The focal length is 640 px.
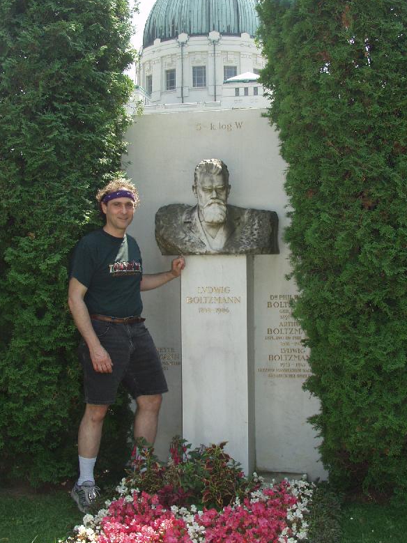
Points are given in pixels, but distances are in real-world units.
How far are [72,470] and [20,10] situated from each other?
3.67 meters

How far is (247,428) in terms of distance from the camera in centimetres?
514

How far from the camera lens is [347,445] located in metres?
4.51

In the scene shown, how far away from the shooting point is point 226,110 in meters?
5.63

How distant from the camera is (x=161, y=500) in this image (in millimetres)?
4510

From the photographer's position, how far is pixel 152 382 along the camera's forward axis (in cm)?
498

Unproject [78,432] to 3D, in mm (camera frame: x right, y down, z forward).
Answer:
(-988, 1271, 5087)

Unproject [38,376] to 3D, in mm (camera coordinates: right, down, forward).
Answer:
(-1227, 783, 4791)

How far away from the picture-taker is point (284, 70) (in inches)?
183

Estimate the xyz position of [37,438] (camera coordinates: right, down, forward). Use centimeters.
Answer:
(-127, 127, 493)

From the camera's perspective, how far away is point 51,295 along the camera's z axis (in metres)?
4.80

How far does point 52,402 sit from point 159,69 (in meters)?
46.1

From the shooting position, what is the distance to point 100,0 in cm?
515

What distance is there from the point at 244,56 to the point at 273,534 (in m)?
45.9

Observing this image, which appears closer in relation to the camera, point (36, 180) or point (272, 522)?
point (272, 522)

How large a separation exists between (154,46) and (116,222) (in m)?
46.3

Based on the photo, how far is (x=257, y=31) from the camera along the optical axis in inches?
195

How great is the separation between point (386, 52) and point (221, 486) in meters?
3.17

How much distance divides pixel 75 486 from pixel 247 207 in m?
2.66
